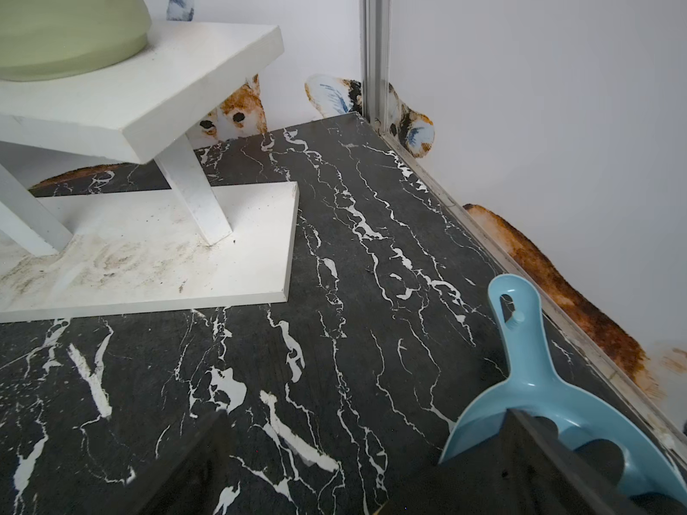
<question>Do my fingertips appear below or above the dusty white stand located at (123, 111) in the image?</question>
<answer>below</answer>
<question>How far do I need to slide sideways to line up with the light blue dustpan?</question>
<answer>108 millimeters right</answer>
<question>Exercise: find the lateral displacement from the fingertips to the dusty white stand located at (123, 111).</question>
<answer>113 millimeters left</answer>
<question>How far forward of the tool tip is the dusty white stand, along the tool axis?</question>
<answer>83 millimeters</answer>
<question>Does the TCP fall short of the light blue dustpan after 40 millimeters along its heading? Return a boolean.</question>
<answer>true</answer>
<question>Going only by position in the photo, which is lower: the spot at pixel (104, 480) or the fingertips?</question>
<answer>the spot at pixel (104, 480)</answer>
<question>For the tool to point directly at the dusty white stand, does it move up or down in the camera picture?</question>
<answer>up</answer>
